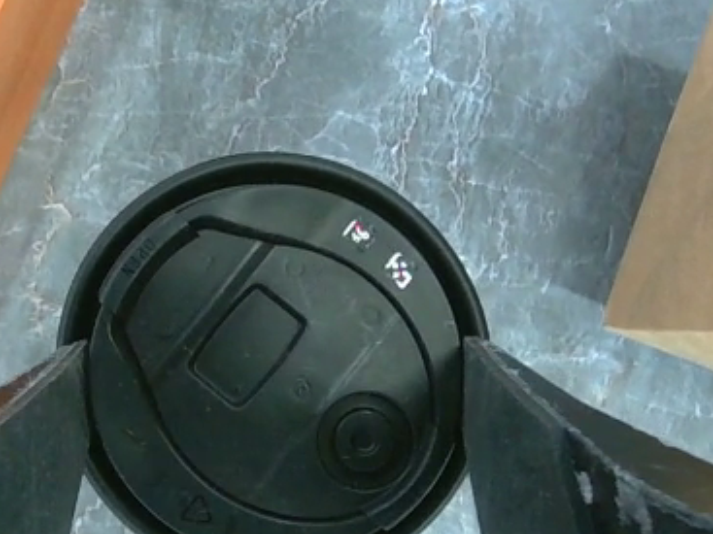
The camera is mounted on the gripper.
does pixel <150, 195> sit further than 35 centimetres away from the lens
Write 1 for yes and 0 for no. 0
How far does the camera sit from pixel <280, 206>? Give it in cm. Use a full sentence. Pixel <280, 206> appears at a camera distance of 14.6 centimetres.
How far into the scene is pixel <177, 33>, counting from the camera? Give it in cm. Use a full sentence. The depth of pixel <177, 33> is 25.5 centimetres.
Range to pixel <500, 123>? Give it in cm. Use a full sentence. From where the picture was taken, pixel <500, 123> is about 26.2 centimetres away.
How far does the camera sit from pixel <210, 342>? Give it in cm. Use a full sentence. Pixel <210, 342> appears at a camera distance of 14.2 centimetres.
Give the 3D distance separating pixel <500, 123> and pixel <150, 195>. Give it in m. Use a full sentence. A string stretched from pixel <500, 123> to pixel <150, 195> would measure 0.147 metres.
